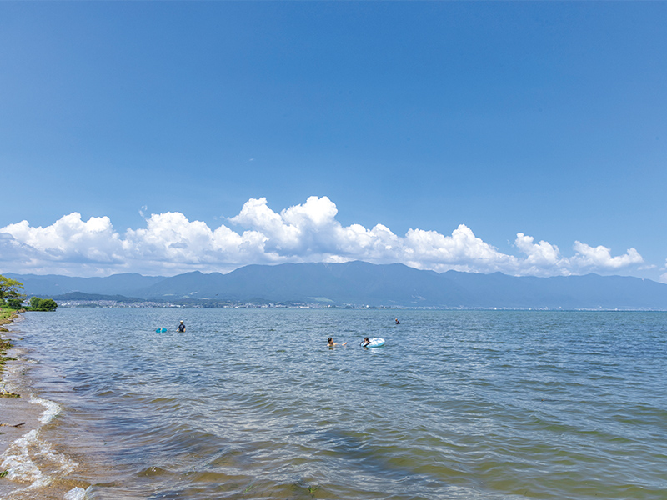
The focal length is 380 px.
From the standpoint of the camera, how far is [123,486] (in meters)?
9.77

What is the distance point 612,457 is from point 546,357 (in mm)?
25523

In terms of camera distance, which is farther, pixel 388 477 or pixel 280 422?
pixel 280 422

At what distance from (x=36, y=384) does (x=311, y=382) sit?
51.9ft

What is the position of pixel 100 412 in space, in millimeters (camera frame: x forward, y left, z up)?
(16916, 10460, -7373)

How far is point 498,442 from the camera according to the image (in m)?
13.2

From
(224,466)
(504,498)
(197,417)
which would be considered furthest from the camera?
(197,417)

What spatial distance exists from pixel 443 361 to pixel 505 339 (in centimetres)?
2790

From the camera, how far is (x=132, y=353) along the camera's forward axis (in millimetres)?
37372

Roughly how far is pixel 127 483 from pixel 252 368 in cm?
1899

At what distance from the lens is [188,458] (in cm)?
1195

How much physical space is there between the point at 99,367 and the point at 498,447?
28.5 m

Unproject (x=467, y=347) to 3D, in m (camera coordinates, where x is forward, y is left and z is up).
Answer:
(43.33, -15.46, -11.45)

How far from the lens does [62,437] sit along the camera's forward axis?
13.3 metres

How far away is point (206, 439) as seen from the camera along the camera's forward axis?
13.6 meters

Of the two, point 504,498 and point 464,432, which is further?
point 464,432

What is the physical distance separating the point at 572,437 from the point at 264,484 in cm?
1128

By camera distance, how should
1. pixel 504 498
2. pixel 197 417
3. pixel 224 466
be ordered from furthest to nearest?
pixel 197 417 → pixel 224 466 → pixel 504 498

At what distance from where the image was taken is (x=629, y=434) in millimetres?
14106

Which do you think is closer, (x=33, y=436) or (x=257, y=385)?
(x=33, y=436)

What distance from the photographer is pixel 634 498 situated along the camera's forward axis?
9538mm

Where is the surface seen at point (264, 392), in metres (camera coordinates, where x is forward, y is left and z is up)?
(20.93, 3.82, -7.98)

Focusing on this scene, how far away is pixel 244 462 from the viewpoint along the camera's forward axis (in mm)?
11656
